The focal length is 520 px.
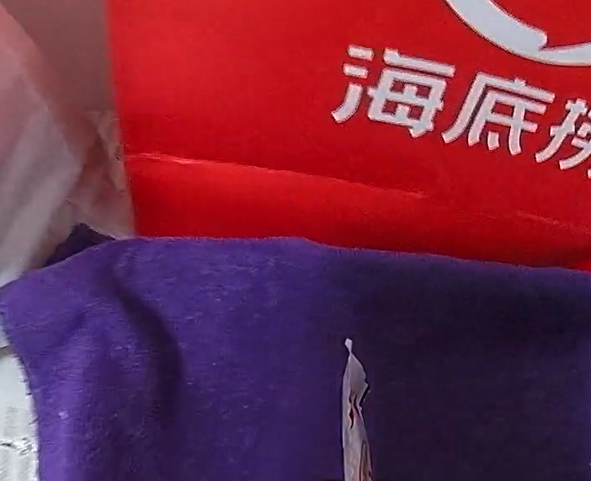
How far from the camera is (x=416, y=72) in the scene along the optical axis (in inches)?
5.39

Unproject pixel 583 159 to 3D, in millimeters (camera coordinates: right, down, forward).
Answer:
(94, -32, 154)

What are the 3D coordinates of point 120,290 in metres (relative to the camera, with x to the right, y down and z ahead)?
(-0.052, 0.013, 0.149)

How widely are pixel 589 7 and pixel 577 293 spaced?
11.5 centimetres

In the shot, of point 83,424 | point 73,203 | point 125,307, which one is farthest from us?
point 73,203

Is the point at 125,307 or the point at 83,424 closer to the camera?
the point at 83,424

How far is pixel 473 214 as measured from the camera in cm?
17.7

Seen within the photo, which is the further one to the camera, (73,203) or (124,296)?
(73,203)

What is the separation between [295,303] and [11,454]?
0.110 m

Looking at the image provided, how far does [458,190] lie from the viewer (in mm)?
169

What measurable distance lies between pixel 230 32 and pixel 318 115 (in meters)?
0.037

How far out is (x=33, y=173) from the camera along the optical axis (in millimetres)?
155

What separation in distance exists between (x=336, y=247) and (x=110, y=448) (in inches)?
3.72

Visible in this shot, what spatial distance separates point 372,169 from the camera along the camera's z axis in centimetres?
16.6

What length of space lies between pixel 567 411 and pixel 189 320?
150 millimetres

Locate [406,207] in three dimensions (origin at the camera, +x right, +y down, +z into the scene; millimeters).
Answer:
(38, -12, 176)

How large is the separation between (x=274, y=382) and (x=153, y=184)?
0.080 m

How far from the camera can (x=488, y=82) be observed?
13.6 cm

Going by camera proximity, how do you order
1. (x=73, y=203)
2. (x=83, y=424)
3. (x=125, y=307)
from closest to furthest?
(x=83, y=424) → (x=125, y=307) → (x=73, y=203)

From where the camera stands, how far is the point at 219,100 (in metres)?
0.149

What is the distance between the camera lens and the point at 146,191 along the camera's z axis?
0.179 meters

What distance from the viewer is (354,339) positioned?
17.2cm

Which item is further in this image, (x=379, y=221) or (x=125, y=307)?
(x=379, y=221)
